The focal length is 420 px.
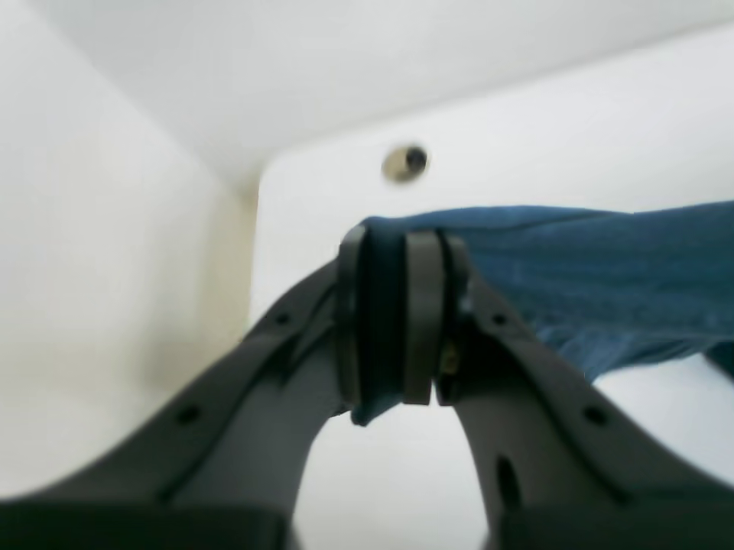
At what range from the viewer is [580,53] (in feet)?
1.644

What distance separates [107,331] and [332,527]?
40.4cm

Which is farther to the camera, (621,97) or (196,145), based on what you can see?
(196,145)

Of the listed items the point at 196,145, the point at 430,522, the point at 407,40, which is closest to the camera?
the point at 430,522

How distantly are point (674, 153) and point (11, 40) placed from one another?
0.776 metres

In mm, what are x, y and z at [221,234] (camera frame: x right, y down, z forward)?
(-260, -73, 772)

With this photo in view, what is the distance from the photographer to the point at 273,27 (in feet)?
1.759

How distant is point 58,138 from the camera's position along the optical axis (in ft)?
1.863

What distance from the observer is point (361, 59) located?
21.88 inches

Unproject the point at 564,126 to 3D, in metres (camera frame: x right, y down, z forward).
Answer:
(0.238, -0.179, 0.483)

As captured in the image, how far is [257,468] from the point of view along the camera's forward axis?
0.069m

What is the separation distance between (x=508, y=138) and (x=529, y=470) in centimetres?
51.1

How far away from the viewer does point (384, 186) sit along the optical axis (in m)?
0.559

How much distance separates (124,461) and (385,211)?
50.1 centimetres

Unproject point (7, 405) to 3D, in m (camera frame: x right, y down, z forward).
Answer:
(-0.395, 0.144, 0.480)

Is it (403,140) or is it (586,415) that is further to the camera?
(403,140)

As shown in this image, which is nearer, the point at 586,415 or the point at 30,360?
the point at 586,415

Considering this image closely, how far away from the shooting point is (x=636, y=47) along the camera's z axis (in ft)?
1.587

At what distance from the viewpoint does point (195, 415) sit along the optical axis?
0.212ft

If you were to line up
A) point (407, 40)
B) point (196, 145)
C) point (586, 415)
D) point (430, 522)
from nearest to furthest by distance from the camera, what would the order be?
1. point (586, 415)
2. point (430, 522)
3. point (407, 40)
4. point (196, 145)

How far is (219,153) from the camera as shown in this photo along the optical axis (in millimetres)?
728

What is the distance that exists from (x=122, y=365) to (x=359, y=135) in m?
0.468

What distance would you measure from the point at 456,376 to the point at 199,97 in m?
0.675
